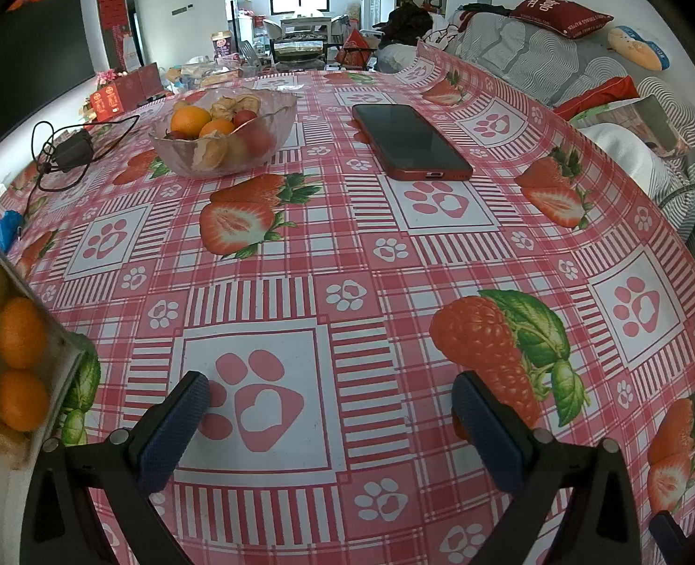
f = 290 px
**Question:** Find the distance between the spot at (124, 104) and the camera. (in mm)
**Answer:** 1417 millimetres

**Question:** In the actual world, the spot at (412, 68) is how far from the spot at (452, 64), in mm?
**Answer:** 132 millimetres

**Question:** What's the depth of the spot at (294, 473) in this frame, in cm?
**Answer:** 8.8 centimetres

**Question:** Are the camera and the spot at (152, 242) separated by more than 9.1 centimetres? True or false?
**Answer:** true

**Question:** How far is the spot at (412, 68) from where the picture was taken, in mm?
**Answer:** 423 millimetres

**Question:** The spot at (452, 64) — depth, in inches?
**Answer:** 12.6 inches

